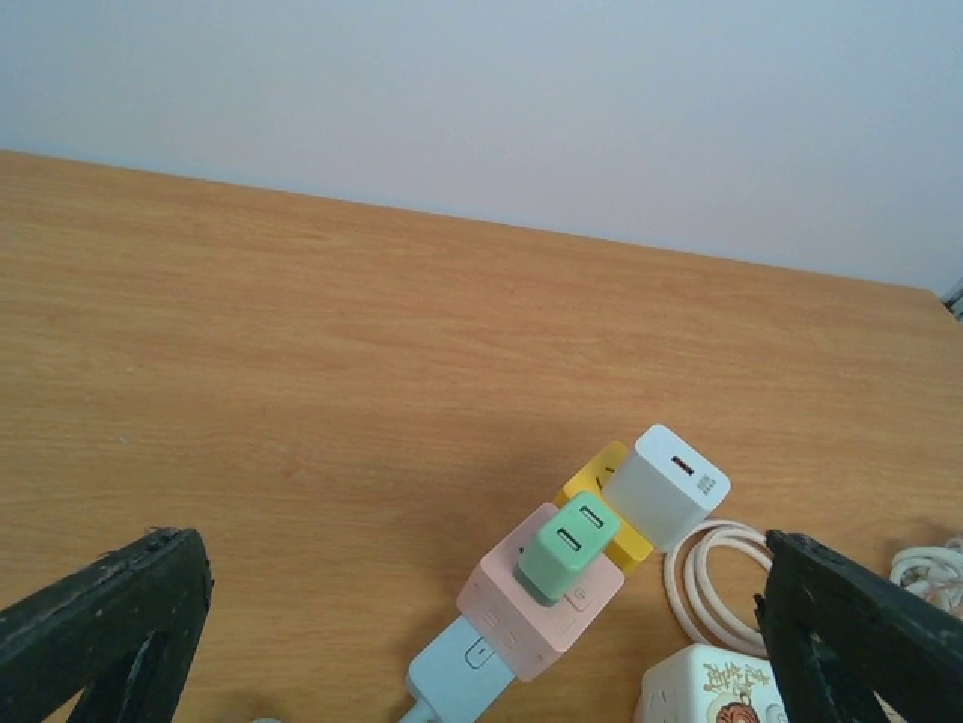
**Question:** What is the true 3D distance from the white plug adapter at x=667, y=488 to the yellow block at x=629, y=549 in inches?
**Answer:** 1.8 inches

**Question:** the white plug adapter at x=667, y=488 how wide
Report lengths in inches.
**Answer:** 1.8 inches

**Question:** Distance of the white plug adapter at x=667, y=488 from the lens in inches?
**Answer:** 11.8 inches

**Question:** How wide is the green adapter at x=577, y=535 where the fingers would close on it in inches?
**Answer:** 1.0 inches

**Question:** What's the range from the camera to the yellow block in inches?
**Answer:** 12.7 inches

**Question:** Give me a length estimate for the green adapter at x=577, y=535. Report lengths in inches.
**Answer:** 2.2 inches

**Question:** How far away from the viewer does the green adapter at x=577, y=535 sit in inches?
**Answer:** 10.6 inches

